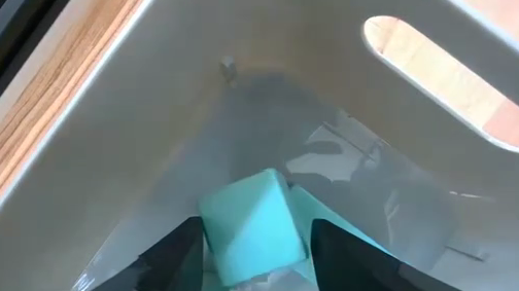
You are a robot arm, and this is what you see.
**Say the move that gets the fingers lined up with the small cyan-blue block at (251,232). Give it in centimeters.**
Left: 0.5 cm, then up: 0.2 cm.

